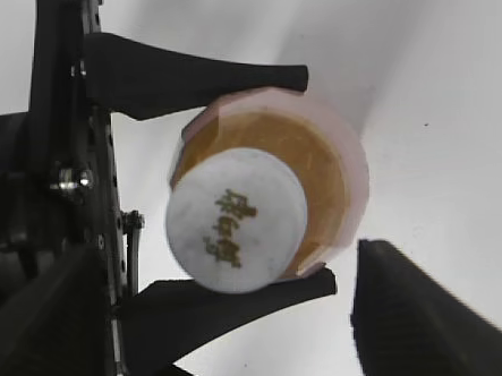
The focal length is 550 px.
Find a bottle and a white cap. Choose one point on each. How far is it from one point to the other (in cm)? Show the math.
Bottle: at (270, 177), depth ≈ 11.7 cm
White cap: at (237, 207), depth ≈ 11.5 cm
Gap across the image ≈ 0.9 cm
Depth gap = 11.7 − 11.5 = 0.2 cm
Distance = √(gap across the image² + depth gap²) = √(0.9² + 0.2²) = 0.9 cm
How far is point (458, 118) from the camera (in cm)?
31.4
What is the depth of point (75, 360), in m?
0.104
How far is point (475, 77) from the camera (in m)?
0.310
